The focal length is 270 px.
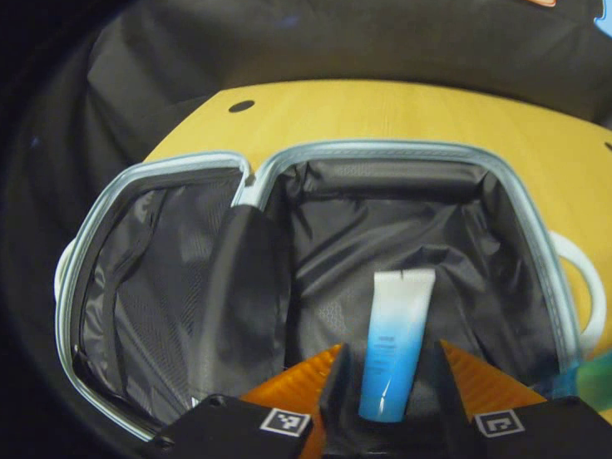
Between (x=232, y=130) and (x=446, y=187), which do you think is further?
(x=232, y=130)

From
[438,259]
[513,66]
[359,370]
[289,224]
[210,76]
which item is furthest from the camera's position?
[210,76]

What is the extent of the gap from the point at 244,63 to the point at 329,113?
0.940 ft

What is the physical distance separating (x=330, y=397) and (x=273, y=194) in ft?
0.611

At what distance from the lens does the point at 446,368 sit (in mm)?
97

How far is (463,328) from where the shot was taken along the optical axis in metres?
0.161

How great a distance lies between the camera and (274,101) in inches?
18.39

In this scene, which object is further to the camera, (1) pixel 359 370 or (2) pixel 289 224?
(2) pixel 289 224

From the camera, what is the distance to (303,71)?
19.14 inches

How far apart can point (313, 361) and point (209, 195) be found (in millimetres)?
226

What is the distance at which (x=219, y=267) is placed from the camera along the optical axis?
0.178 metres

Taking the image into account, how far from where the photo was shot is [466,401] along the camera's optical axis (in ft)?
0.207

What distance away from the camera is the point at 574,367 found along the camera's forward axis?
0.075 m

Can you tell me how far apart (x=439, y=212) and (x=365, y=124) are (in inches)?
8.69

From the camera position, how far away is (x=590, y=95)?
0.260 m

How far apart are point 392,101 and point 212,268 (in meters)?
0.429

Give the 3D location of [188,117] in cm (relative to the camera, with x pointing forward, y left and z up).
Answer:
(50.8, 28.6, 27.2)

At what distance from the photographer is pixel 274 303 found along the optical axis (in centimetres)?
19.6

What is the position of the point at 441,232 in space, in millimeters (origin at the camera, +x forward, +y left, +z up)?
(218, -121, -2)

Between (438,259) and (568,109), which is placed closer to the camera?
(438,259)

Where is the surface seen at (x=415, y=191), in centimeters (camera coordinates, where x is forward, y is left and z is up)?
(23.3, -10.1, 4.2)

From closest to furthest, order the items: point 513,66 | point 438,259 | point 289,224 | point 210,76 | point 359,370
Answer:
point 359,370, point 438,259, point 289,224, point 513,66, point 210,76

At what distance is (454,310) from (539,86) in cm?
61.1
